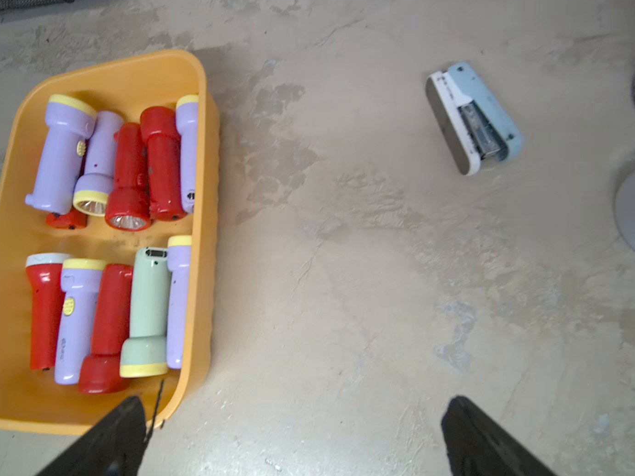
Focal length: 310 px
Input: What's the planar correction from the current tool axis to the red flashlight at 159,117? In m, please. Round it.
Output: Left 0.16 m, up 0.05 m
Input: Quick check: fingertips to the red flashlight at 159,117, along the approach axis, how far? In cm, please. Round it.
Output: 31 cm
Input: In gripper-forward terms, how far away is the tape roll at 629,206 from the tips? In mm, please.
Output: 183 mm
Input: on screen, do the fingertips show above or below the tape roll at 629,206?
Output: Below
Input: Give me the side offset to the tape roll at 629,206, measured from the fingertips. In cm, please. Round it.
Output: Right 28 cm
